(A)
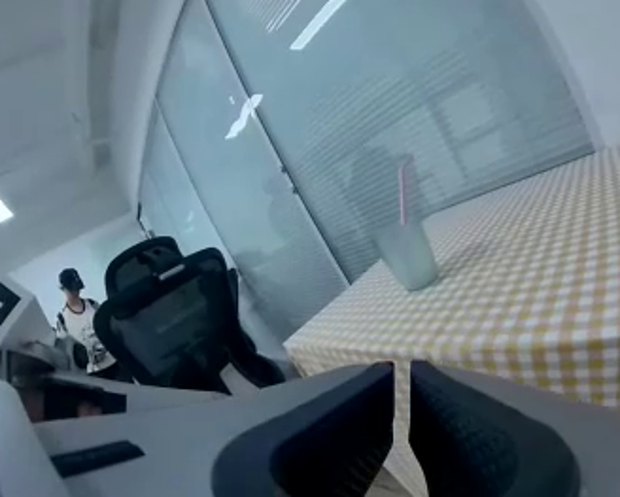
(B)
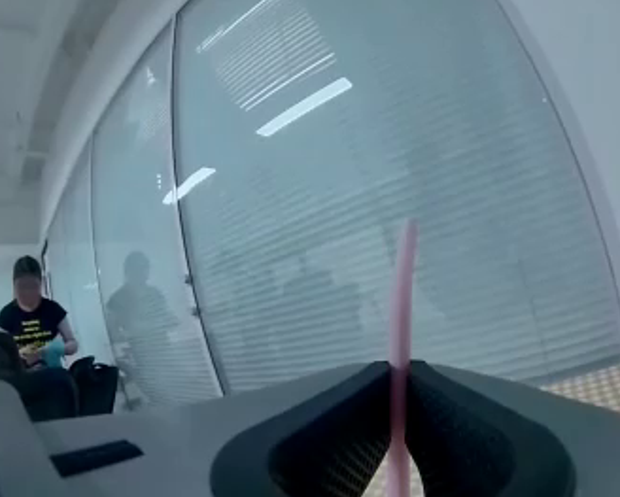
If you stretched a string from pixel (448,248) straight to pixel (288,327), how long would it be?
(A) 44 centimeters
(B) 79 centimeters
A
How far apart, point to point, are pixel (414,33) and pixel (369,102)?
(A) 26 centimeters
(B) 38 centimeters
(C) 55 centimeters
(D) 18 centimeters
D
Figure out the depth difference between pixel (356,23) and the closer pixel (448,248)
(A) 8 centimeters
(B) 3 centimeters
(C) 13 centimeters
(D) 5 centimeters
A
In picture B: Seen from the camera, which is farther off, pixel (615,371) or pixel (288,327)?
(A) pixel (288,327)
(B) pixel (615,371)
A
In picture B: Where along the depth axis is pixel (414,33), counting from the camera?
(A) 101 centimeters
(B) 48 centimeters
B
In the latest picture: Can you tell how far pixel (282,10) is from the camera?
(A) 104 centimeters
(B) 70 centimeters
B
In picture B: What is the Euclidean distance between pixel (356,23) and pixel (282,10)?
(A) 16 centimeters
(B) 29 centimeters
B
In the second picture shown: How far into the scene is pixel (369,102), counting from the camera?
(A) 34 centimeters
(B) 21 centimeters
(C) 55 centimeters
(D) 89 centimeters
C
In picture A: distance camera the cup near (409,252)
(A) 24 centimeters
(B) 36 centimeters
B
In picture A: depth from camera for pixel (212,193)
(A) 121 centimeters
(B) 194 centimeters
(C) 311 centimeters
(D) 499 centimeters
B
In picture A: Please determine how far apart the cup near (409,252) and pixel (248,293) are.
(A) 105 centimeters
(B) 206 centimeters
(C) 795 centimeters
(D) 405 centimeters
B
